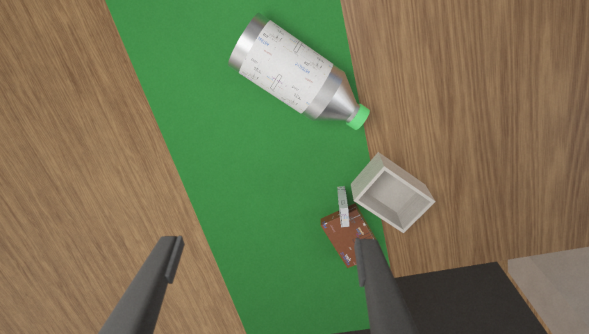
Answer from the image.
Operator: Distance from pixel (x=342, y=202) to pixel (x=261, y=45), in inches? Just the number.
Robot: 8.8
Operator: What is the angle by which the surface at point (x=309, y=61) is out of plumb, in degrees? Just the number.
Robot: 43
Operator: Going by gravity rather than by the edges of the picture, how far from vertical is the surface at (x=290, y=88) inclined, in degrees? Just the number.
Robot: 73
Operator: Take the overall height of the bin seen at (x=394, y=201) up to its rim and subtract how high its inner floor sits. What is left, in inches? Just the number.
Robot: 1.8
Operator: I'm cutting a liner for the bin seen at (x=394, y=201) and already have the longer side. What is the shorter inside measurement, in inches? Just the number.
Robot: 2.1
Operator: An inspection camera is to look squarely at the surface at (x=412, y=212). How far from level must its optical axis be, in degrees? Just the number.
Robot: 0
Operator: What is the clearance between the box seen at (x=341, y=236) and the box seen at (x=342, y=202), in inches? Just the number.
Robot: 0.2
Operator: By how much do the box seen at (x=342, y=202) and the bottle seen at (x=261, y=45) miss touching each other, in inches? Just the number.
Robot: 3.8
